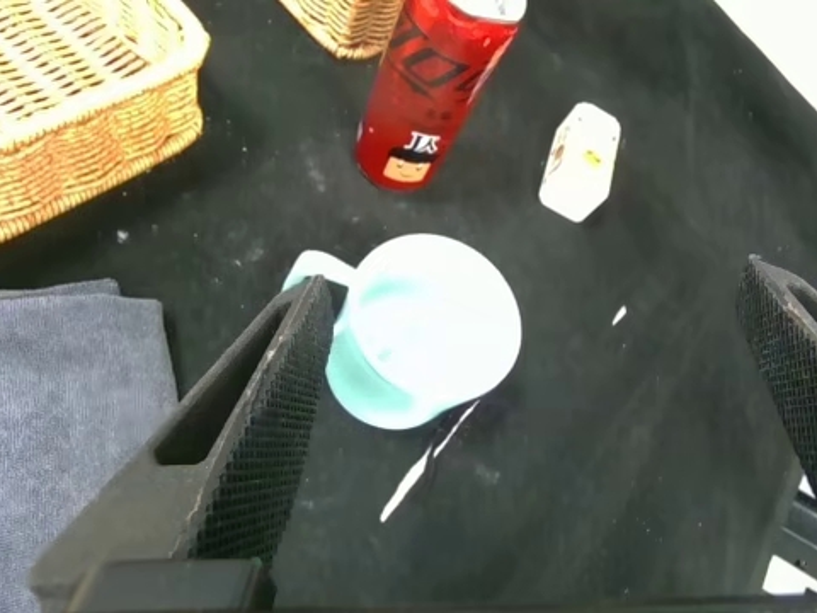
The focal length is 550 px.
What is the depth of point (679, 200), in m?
0.505
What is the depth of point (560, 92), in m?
0.489
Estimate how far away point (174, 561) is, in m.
0.062
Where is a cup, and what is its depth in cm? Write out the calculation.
Position in the image: (424, 332)
Endpoints: (378, 247), (453, 407)
Apparent size = √((453 − 378)² + (407 − 247)²) = 177 px
Physical size ≈ 7.6 cm
Distance = focal length × physical size / apparent size = 550 × 7.6 / 177 = 23.6 cm
